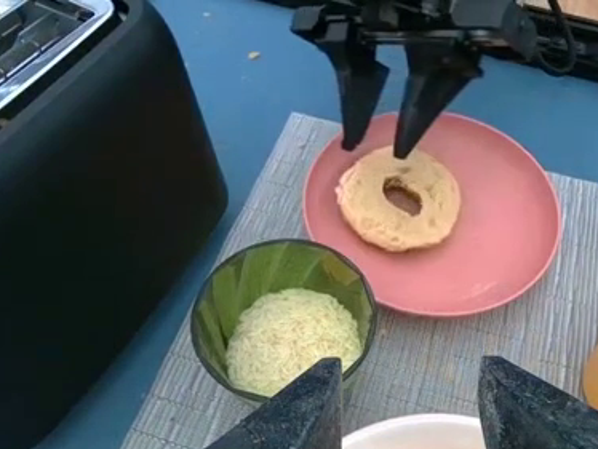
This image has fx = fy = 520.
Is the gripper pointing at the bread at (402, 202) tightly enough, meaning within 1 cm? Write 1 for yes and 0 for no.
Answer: 0
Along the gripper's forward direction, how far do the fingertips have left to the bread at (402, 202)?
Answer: Close to 325 mm.
